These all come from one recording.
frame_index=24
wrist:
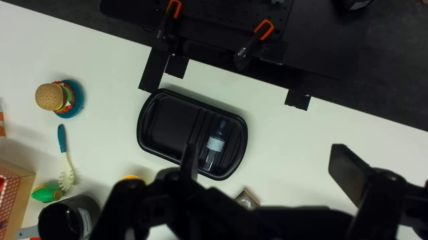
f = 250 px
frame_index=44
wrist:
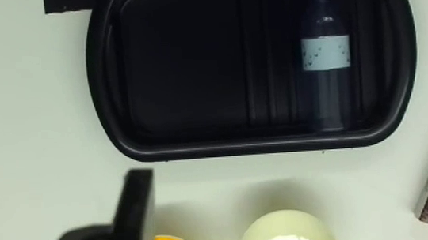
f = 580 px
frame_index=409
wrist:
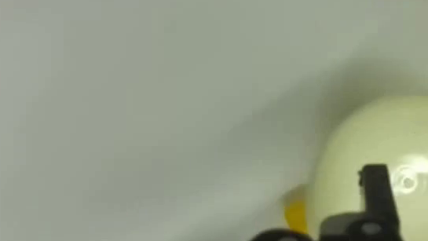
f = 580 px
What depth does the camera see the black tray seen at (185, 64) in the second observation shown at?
roughly 49 cm
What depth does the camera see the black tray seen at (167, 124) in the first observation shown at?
roughly 60 cm
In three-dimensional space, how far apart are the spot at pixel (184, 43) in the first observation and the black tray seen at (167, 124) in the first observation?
roughly 21 cm
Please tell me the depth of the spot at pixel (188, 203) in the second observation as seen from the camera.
roughly 51 cm
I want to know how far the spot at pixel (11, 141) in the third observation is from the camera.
roughly 25 cm
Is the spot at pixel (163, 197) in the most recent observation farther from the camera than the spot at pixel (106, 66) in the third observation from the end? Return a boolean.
false
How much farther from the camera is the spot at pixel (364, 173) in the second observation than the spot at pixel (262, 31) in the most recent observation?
27 cm
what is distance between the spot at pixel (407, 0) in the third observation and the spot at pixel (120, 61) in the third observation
roughly 11 cm
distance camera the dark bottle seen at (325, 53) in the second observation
roughly 44 cm
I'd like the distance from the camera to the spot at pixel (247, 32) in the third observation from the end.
roughly 55 cm
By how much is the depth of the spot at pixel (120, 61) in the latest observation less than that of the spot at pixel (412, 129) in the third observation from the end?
27 cm
